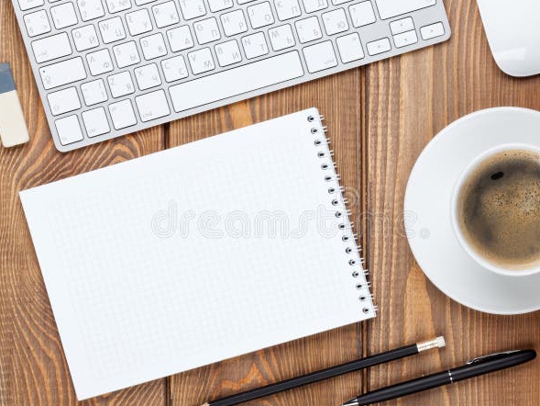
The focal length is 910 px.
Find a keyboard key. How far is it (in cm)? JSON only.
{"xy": [236, 81], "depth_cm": 63.3}
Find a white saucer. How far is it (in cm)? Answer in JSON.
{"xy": [441, 229], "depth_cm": 61.4}
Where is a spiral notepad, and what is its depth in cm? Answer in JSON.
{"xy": [199, 253], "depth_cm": 64.1}
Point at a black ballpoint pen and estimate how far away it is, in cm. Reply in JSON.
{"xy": [446, 377], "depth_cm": 63.2}
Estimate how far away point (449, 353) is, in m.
0.642
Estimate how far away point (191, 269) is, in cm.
64.1
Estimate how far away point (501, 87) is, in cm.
63.8
